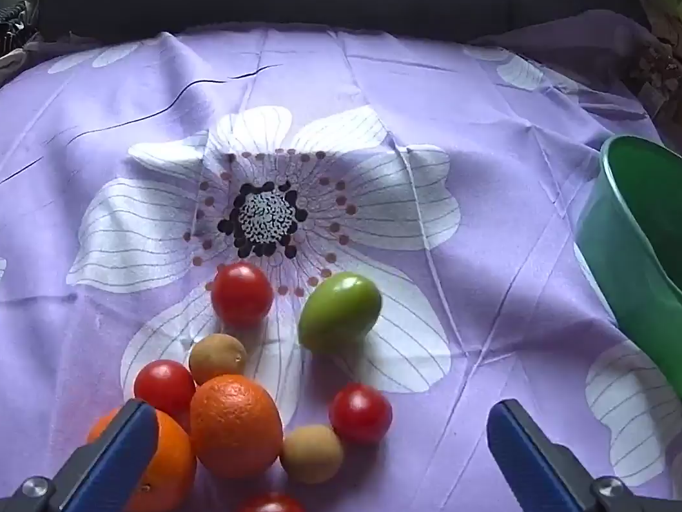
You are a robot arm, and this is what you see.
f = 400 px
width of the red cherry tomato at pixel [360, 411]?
Around 2.6 cm, I'd say.
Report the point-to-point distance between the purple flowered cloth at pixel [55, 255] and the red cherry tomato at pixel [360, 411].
It's about 19.2 cm.
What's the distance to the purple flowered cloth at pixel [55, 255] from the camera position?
Roughly 19.4 cm.
